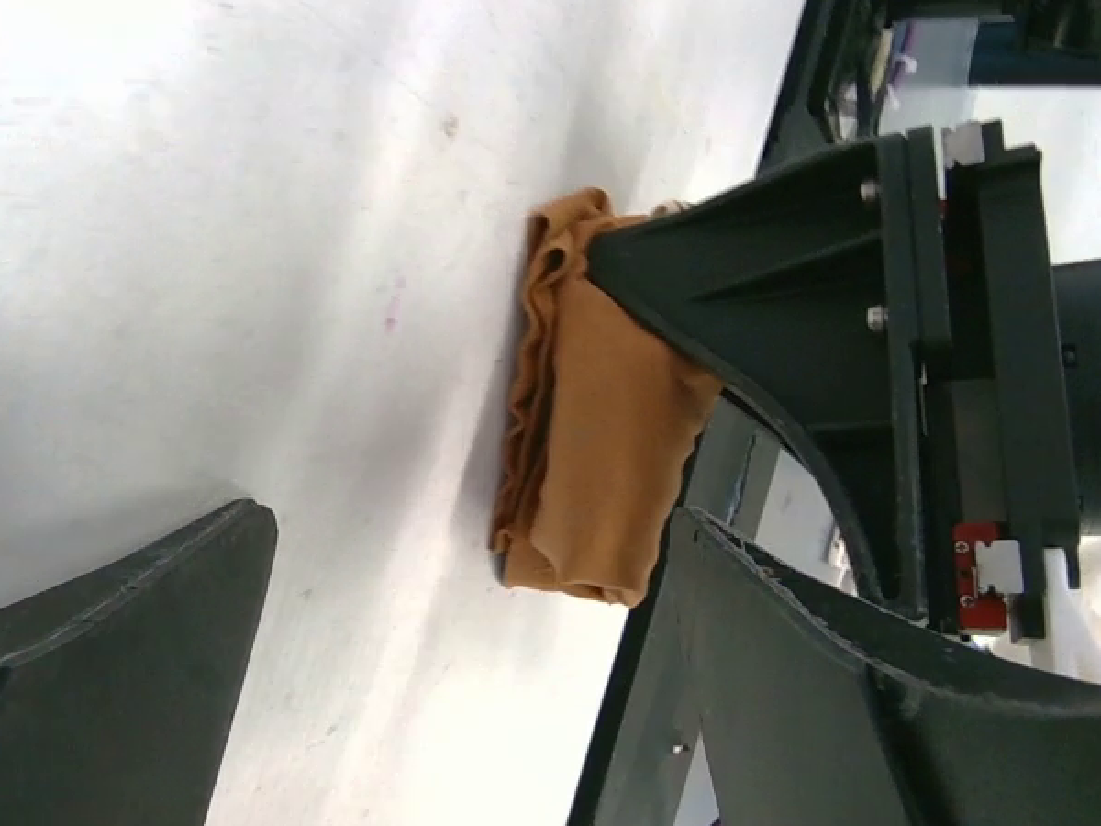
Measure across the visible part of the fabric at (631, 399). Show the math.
Real size ≈ 5.2 cm
Opposite edges: (513, 385), (710, 409)
Size in pixels = sqrt((710 - 513)^2 + (409 - 385)^2) = 198 px
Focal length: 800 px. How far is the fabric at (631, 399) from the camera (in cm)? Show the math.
Distance from the camera = focal length * real size / size in pixels = 800 * 5.2 / 198 = 21.0 cm
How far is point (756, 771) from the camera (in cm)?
9.8
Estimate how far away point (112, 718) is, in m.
0.091
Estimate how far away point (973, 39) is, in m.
0.699
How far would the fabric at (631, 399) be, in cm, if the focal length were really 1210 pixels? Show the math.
Distance from the camera = focal length * real size / size in pixels = 1210 * 5.2 / 198 = 31.8 cm
